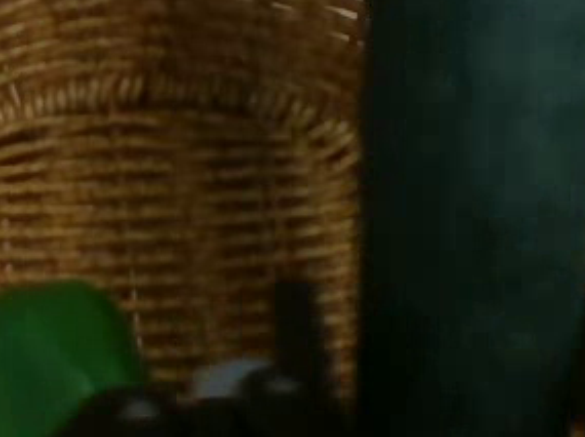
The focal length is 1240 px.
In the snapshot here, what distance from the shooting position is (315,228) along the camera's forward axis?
275 millimetres

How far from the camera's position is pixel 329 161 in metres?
0.28

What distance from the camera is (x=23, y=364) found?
0.685 feet

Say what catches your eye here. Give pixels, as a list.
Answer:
- long dark green cucumber [491,140]

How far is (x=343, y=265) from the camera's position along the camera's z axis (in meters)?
0.27

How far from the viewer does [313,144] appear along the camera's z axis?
0.913 feet
